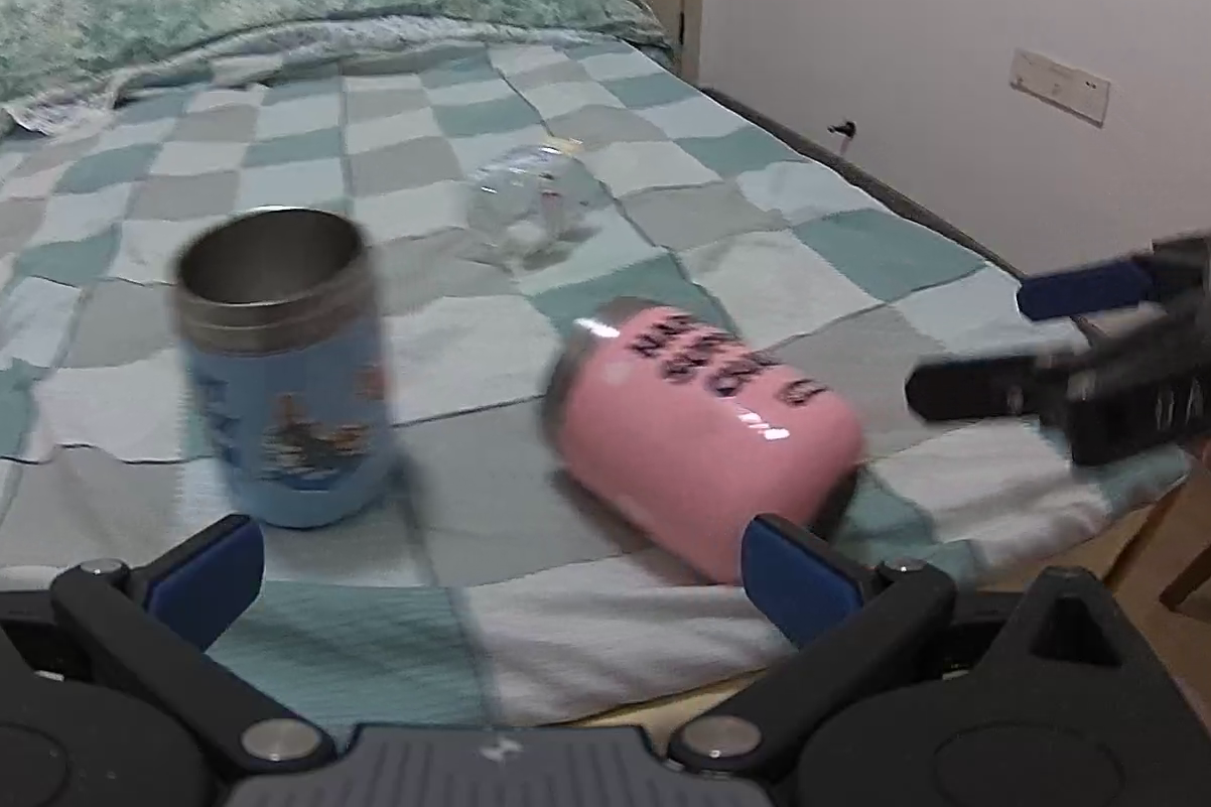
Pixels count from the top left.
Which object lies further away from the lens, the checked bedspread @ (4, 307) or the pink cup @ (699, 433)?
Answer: The checked bedspread sits farther back.
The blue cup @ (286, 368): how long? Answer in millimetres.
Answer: Somewhere around 130mm.
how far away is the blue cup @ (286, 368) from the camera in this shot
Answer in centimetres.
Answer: The camera is 24.8cm from the blue cup @ (286, 368).
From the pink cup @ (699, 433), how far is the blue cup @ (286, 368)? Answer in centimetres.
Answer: About 14.1cm apart.
